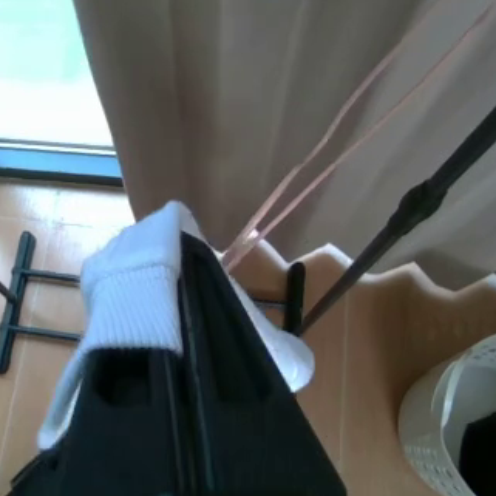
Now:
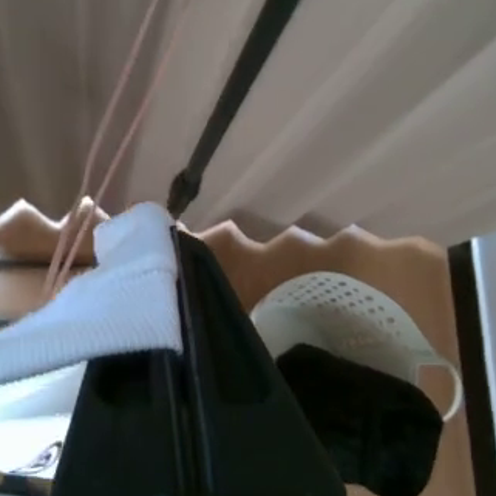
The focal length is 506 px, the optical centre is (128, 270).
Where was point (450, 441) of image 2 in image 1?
out of view
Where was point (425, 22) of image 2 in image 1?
out of view
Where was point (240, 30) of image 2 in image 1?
[483, 35]
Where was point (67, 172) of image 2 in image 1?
[243, 199]
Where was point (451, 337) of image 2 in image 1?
out of view
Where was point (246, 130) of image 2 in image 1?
hidden
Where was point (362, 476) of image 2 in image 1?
out of view
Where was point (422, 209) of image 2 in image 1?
out of view
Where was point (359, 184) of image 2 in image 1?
out of view
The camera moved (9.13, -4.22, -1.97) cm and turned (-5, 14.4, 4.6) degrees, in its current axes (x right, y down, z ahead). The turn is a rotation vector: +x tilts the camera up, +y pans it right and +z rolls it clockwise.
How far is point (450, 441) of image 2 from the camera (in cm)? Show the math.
Match in image 1: out of view, so can't triangulate
Depth by eye ≈ 142.4 cm
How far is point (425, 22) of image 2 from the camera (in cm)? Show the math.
Match in image 1: out of view, so can't triangulate
Depth by eye ≈ 61.0 cm
